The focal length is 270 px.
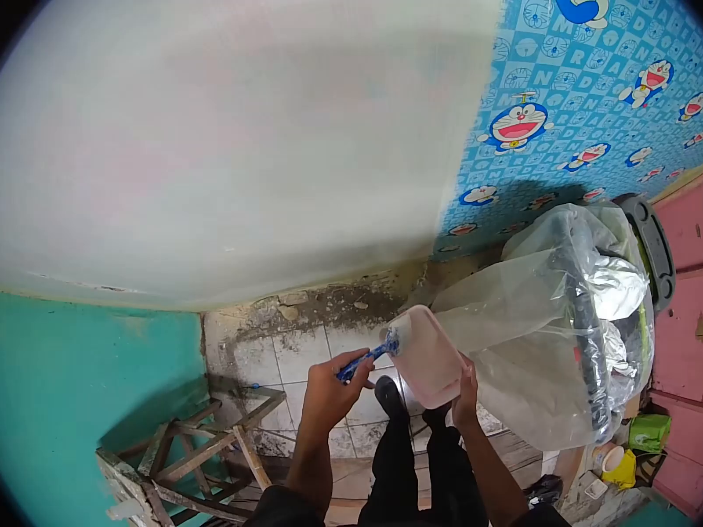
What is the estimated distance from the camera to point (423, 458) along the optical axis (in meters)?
1.02

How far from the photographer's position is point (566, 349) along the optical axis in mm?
286

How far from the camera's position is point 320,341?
129.4 centimetres

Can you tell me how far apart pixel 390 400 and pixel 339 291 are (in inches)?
22.54

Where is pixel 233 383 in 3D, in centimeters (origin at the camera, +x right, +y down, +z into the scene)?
(-70.3, 69.7, 137.3)

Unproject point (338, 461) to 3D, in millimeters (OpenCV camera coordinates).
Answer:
(-81, 1029, 1130)

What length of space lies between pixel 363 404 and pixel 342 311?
1.537 feet

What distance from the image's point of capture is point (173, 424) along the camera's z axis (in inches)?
35.78

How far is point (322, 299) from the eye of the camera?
132.6cm

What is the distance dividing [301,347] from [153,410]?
2.878ft

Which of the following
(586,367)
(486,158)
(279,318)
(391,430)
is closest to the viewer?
(586,367)

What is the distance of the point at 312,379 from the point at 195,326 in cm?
134.5

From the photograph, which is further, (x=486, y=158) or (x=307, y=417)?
(x=486, y=158)

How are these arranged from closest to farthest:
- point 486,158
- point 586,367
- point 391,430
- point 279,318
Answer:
point 586,367 → point 486,158 → point 391,430 → point 279,318

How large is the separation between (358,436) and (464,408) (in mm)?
986

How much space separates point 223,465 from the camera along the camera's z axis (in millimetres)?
1204

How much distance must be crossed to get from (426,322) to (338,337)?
818 millimetres

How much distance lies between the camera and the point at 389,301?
4.121 feet

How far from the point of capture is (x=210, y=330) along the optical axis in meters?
1.46

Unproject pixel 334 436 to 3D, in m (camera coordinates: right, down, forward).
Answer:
(-0.099, 0.892, 1.186)

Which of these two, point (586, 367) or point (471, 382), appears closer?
point (586, 367)

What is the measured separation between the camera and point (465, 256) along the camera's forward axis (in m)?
1.20
